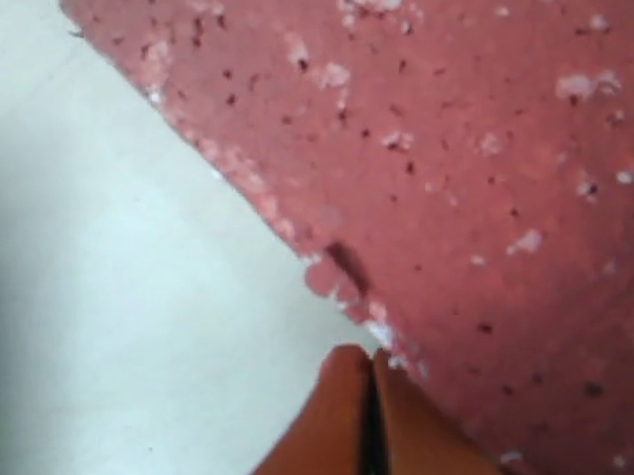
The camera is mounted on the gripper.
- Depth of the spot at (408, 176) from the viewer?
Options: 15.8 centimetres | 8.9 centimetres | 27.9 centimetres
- 8.9 centimetres
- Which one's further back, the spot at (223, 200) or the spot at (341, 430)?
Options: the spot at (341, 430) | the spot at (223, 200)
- the spot at (223, 200)
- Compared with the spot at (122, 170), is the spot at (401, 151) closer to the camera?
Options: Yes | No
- Yes
